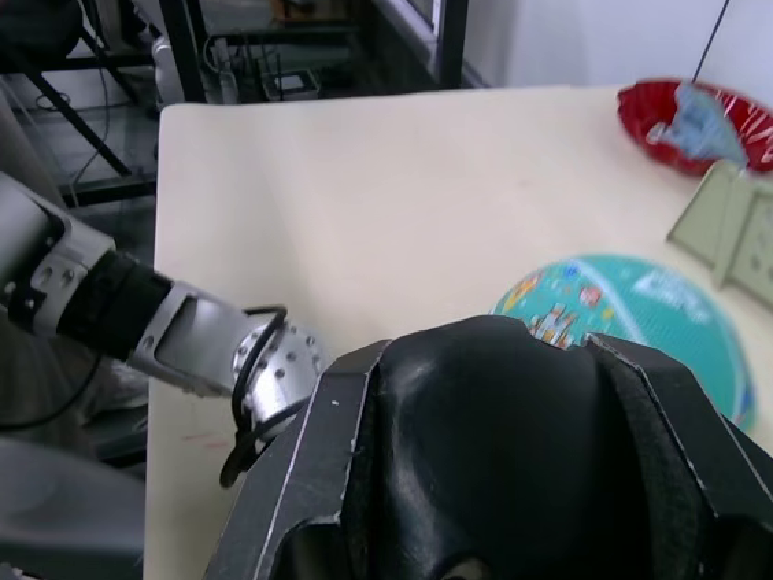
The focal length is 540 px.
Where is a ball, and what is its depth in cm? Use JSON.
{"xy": [628, 298], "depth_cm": 28.1}
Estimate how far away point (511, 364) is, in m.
0.080
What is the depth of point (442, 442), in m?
0.071
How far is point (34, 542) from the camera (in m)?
0.423
